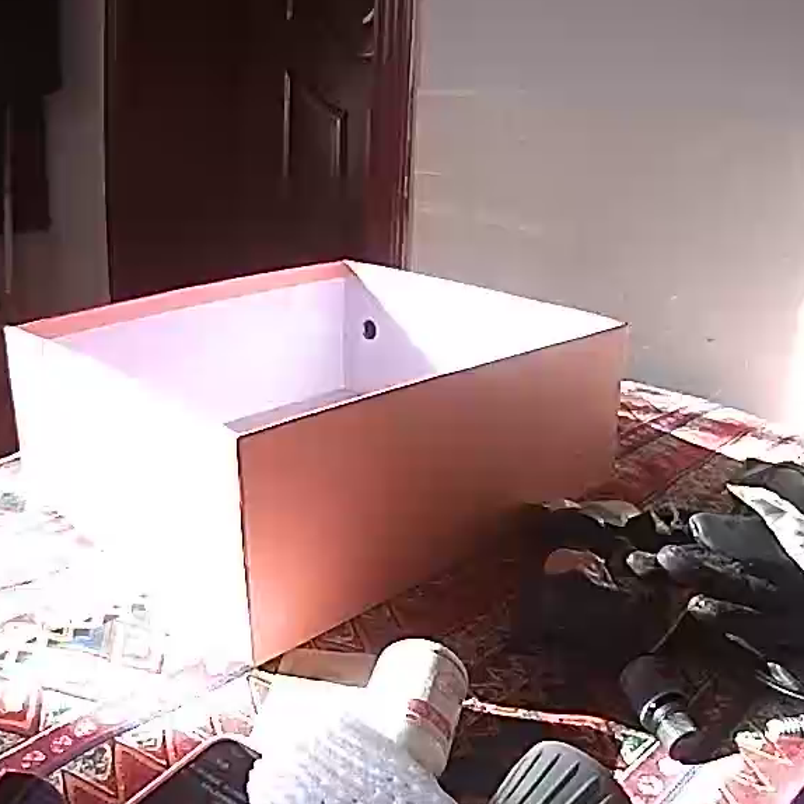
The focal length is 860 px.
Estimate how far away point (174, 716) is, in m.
0.370
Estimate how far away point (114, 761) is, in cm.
34.0
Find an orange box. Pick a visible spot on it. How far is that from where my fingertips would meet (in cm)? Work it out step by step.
Where the fingertips would meet: pixel (423, 759), depth ≈ 12.9 cm
Orange box: pixel (286, 450), depth ≈ 36.4 cm
Ahead = object depth - fingertip depth = 36.4 - 12.9 = 23.5 cm
Right of the fingertips ≈ -5.7 cm
Down from the fingertips ≈ -6.7 cm
Distance = √(ahead² + right² + down²) = √(23.5² + (-5.7)² + (-6.7)²) = 25.1 cm
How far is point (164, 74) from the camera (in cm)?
135.7
